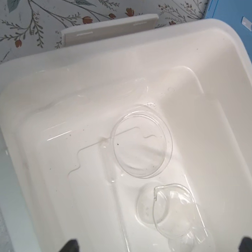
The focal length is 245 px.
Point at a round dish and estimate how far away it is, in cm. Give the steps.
Pixel: (141, 145)
Edges: (121, 119), (163, 169)
Apparent size = sqrt((163 - 121)^2 + (169 - 119)^2) = 65 px
Physical size ≈ 9.5 cm
Distance = focal length * physical size / apparent size = 245 * 9.5 / 65 = 35.8 cm
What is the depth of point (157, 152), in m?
0.37
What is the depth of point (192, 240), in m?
0.37
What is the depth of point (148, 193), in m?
0.35
